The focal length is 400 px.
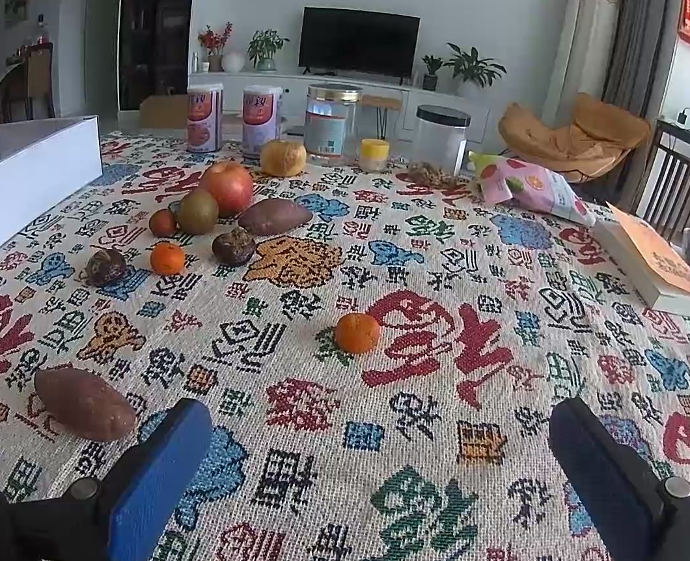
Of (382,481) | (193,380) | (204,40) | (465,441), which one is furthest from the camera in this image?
(204,40)

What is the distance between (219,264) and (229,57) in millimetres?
3143

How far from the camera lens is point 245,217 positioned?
407 mm

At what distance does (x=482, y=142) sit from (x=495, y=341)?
2.852m

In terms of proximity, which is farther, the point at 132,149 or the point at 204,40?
the point at 204,40

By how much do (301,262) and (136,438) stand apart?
0.229m

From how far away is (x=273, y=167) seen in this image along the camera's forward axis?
22.37 inches

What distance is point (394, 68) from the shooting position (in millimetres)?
2729

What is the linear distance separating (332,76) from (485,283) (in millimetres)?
2961

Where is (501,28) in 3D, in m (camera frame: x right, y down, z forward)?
(1.131, -1.905, 2.411)

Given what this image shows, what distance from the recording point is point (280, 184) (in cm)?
55.9

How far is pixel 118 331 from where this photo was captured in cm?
28.8

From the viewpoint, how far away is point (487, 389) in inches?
10.67

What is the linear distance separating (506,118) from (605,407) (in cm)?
208.9

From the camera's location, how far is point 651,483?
57 millimetres

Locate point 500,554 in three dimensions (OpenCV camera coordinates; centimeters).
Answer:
(8.1, 14.9, 16.8)

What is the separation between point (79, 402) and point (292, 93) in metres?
3.089

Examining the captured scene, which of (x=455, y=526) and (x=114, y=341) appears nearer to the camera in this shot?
(x=455, y=526)

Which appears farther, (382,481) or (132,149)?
(132,149)

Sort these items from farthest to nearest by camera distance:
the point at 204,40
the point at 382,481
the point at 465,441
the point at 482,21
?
the point at 204,40, the point at 482,21, the point at 465,441, the point at 382,481

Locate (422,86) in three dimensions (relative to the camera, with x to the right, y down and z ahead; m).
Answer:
(0.567, -1.472, 2.758)

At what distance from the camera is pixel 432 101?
272.5cm

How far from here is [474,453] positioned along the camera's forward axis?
0.743 ft
